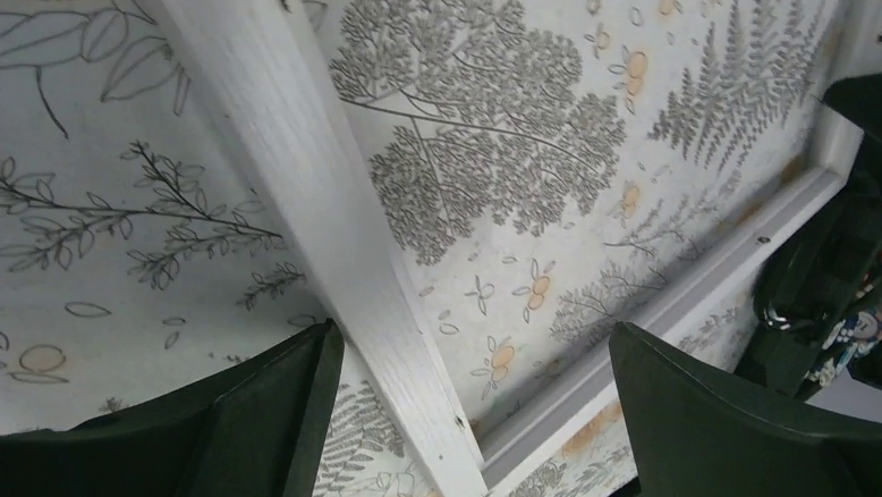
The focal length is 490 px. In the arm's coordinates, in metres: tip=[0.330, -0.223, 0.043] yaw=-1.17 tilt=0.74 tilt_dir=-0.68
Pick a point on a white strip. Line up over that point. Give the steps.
White strip: pixel (242, 40)
Where the gripper would land: (421, 284)
Error right in the picture ≈ -0.042 m
Error up in the picture ≈ 0.081 m
Picture right, in the arm's axes = (cos(yaw), sin(yaw)) = (cos(-1.17), sin(-1.17)) = (0.390, -0.921)
Picture up, in the arm's axes = (-sin(yaw), cos(yaw)) = (0.921, 0.390)
Move = error right × picture right + error up × picture up = -0.042 × (0.390, -0.921) + 0.081 × (0.921, 0.390) = (0.058, 0.070) m
New position = tip + move = (0.330, -0.223) + (0.058, 0.070) = (0.388, -0.153) m
Length of the move = √(0.058² + 0.070²) = 0.091 m
Lined up to begin with (within 0.02 m)? 0.091 ≥ 0.02, so no
